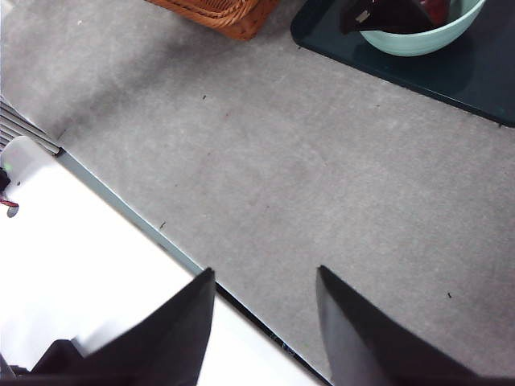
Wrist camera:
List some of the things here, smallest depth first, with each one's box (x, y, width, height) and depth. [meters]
1. black tray: [291, 0, 224, 127], 0.324 m
2. light green bowl: [361, 0, 125, 56], 0.332 m

